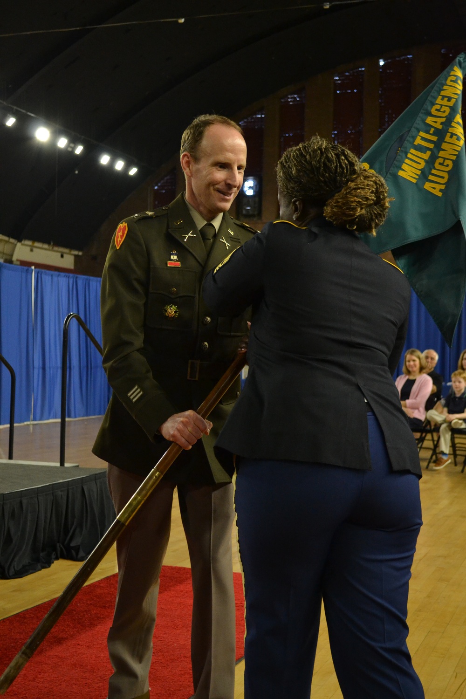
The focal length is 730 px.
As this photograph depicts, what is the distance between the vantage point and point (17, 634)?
2.89 m

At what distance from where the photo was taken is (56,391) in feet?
39.6

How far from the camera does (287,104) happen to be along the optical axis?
14109mm

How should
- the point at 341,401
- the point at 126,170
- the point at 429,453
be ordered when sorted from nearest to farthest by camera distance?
1. the point at 341,401
2. the point at 429,453
3. the point at 126,170

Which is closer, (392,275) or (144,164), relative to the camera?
(392,275)

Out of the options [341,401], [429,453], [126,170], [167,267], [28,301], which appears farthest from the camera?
[126,170]

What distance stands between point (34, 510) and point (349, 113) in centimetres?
1156

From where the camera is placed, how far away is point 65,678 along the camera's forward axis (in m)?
2.47

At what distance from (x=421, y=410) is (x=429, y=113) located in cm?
647

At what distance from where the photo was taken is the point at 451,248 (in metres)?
2.22

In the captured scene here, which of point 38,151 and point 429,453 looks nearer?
point 429,453

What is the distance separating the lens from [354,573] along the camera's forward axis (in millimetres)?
1395

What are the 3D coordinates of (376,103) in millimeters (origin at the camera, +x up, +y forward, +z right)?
(4516, 13453, 2628)

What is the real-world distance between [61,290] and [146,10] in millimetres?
4530

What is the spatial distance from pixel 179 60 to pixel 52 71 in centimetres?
224

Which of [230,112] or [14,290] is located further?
[230,112]

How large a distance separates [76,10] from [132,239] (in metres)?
8.84

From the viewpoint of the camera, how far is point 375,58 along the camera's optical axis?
13531 mm

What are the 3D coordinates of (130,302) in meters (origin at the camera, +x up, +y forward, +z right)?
(0.12, 1.88, -0.26)

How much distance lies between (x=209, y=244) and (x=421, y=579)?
2584 mm

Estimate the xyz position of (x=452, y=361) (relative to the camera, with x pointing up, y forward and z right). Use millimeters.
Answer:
(-215, 12750, 3818)

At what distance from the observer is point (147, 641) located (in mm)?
2033

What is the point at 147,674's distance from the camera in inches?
81.2
